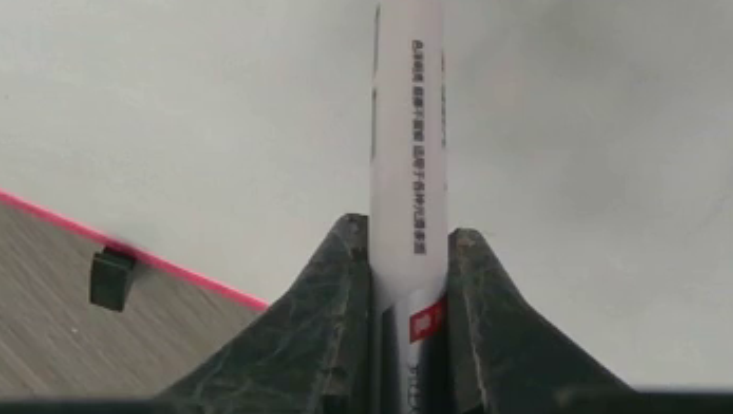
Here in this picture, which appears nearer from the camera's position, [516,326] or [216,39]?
[516,326]

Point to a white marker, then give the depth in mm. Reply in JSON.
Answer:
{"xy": [408, 100], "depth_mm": 123}

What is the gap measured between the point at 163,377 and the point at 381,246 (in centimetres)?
29.8

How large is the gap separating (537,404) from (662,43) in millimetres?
109

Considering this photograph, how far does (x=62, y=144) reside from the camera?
0.959 feet

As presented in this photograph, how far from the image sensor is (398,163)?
0.12 m

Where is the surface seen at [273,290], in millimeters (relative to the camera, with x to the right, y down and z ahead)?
(-33, 29, 335)

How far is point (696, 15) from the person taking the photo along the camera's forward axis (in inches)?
6.23

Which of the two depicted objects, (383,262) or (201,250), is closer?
(383,262)

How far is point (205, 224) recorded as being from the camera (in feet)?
1.01

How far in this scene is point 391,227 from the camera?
0.12m

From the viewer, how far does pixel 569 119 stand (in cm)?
19.6

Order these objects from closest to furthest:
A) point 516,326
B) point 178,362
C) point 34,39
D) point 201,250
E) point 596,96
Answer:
point 516,326 → point 596,96 → point 34,39 → point 201,250 → point 178,362

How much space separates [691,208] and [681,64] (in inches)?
1.91

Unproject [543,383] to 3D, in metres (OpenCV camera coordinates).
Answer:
(0.016, 0.016, 0.083)

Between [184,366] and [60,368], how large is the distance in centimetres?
5.2

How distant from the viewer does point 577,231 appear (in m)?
0.23

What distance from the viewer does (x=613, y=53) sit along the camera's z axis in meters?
0.17
